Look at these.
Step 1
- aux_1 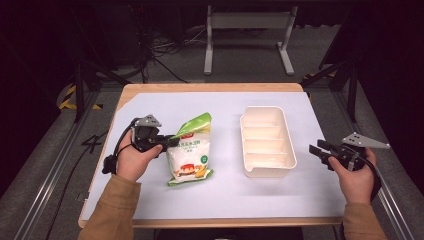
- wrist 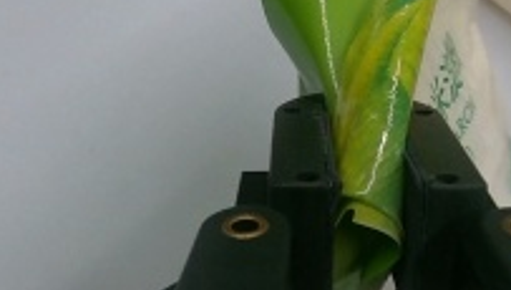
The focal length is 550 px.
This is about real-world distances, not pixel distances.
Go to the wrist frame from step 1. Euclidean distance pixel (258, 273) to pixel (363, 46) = 5.7 centimeters.
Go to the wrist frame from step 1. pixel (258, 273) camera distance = 6.8 centimeters.
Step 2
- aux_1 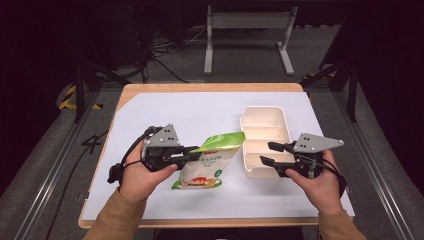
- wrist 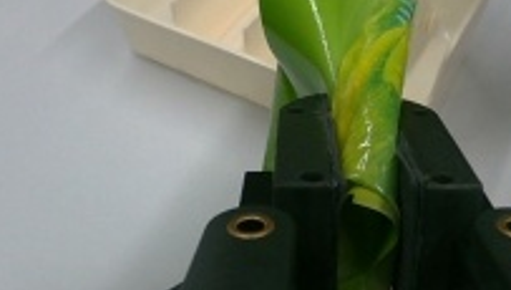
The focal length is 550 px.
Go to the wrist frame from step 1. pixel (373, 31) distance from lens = 10.9 centimeters.
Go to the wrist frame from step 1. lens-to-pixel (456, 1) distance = 13.7 centimeters.
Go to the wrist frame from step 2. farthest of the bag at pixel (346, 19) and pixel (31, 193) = Pixel (31, 193).
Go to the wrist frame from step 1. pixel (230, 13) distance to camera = 28.4 centimeters.
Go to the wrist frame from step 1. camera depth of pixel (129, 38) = 27.0 centimeters.
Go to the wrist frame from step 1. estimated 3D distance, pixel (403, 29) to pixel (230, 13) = 18.7 centimeters.
